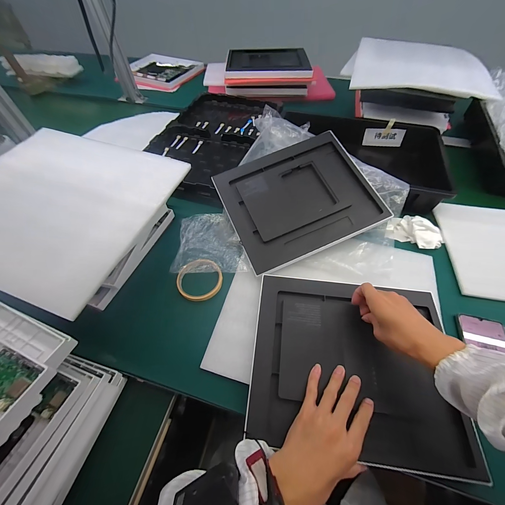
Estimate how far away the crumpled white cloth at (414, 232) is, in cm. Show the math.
Edge pixels: (387, 222), (443, 240)
Real size ≈ 12.8 cm
Apparent size = √((443 - 387)² + (240 - 222)²) = 59 px
Focal length ≈ 230 px
Depth = focal length · real size / apparent size = 230 · 12.8 / 59 = 49.9 cm
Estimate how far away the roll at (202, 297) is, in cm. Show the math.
Edge pixels: (176, 279), (223, 279)
Real size ≈ 9.2 cm
Apparent size = 223 - 176 = 47 px
Depth = focal length · real size / apparent size = 230 · 9.2 / 47 = 45.0 cm
